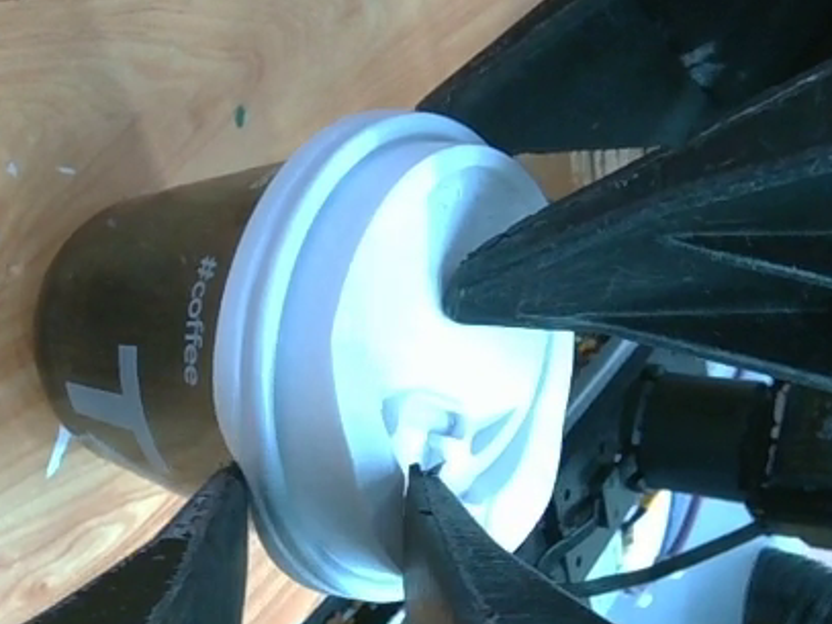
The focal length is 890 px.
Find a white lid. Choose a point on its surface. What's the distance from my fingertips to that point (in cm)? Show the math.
Where the fingertips would meet: at (324, 489), depth ≈ 14.9 cm
White lid: at (368, 387), depth ≈ 13.9 cm
Forward = object depth − fingertip depth = 13.9 − 14.9 = -1.0 cm
Right of the fingertips ≈ 0.7 cm
Down from the fingertips ≈ -1.7 cm
Distance = √(forward² + right² + down²) = √((-1.0)² + 0.7² + (-1.7)²) = 2.1 cm
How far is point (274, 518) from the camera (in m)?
0.141
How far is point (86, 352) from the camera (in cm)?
18.8
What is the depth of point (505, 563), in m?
0.103
